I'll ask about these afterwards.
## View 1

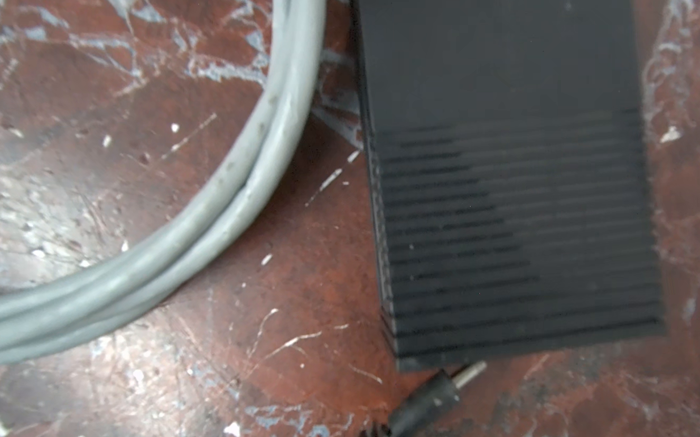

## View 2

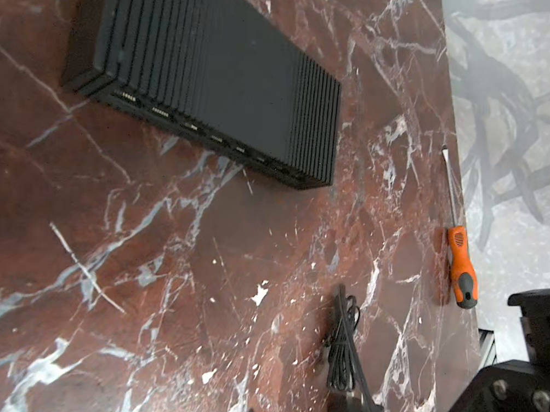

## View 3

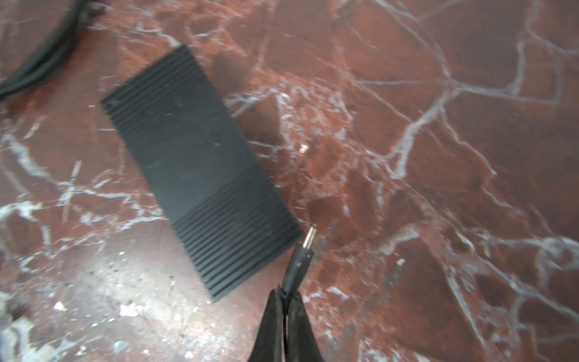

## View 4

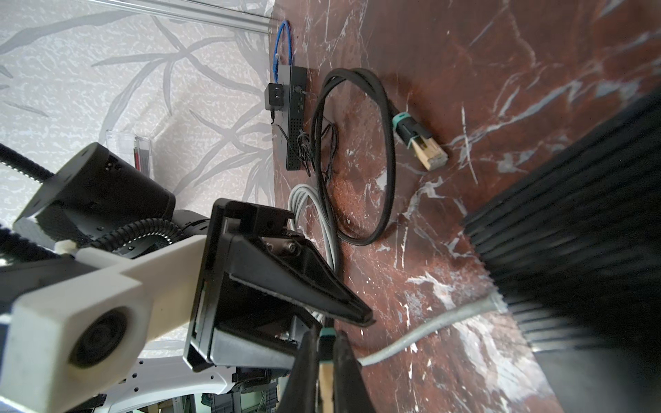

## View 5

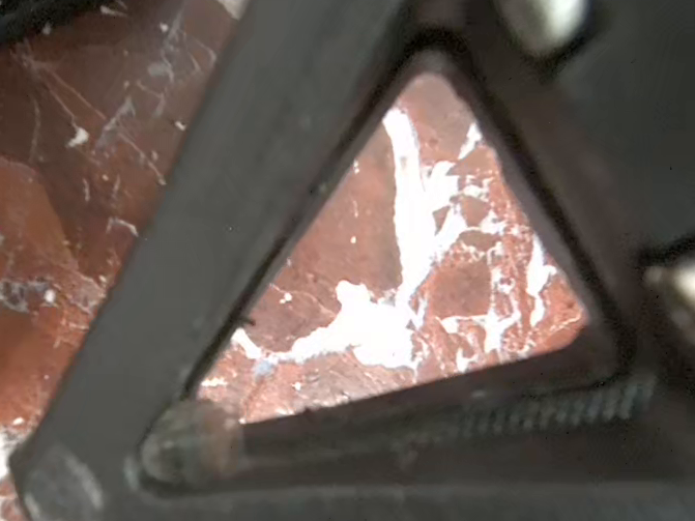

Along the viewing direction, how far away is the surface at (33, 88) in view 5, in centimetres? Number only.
13.2

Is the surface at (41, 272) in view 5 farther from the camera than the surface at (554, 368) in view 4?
Yep

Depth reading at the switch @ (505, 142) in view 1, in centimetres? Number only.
8.1

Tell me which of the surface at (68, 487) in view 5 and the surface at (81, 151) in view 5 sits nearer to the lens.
surface at (68, 487) in view 5

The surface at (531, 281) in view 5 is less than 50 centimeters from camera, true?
Yep

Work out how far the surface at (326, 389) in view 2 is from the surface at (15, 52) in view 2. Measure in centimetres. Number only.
24.4

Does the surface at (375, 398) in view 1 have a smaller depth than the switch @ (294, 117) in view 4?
Yep

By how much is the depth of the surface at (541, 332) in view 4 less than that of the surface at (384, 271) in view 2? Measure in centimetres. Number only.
25.1

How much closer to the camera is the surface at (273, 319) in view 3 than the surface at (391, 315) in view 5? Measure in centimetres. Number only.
9.5

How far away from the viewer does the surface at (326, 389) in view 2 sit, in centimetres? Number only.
26.1

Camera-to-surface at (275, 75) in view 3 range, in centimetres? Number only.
15.8

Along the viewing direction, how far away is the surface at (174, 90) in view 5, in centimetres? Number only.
14.9

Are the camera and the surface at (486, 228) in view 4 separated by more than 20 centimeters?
Nope

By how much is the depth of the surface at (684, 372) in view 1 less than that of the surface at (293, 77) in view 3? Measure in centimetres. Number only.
5.4

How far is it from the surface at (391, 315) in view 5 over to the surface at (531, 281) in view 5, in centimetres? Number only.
4.7

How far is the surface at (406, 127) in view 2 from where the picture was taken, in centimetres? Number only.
37.7

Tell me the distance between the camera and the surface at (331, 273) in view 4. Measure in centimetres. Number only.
14.9

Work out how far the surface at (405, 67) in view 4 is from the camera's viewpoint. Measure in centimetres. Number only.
16.8

